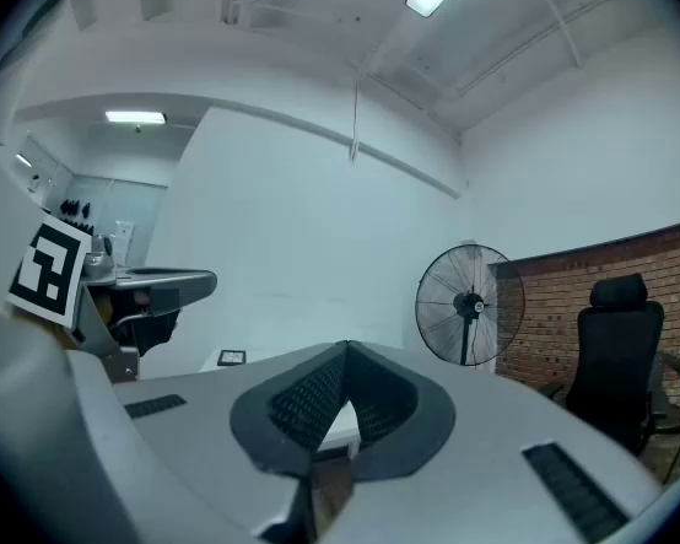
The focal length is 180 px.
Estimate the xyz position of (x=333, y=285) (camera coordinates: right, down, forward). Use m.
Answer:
(-0.039, 0.077, 1.049)

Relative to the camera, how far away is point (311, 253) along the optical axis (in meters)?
1.01

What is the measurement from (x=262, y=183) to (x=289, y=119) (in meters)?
0.53

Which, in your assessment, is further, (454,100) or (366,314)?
(454,100)

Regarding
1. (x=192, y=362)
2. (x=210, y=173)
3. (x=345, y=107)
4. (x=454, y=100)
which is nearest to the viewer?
(x=192, y=362)

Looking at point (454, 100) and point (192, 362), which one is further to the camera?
point (454, 100)

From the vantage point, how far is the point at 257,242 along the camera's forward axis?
90.6 centimetres

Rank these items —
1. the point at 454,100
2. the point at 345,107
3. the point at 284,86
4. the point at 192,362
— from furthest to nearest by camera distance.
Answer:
1. the point at 454,100
2. the point at 345,107
3. the point at 284,86
4. the point at 192,362

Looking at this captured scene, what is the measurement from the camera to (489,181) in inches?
56.82

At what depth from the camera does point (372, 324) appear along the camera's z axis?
1.13 metres

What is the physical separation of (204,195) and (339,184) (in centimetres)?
79.8

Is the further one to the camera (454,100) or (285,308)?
(454,100)

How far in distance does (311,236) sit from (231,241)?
42.2 centimetres

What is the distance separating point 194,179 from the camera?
2.579ft

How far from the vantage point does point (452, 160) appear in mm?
1632

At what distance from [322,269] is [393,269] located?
0.50 meters

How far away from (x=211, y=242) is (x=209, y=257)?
2.91 inches

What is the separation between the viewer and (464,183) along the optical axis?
5.485 ft

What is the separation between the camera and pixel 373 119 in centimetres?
123.5

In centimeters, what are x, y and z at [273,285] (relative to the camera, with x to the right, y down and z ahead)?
(-34.0, 7.2, 92.2)

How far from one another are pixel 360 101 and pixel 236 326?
1.89 metres

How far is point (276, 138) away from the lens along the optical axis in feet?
3.20

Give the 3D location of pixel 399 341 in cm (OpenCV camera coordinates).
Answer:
(39.8, 48.1, 119.6)
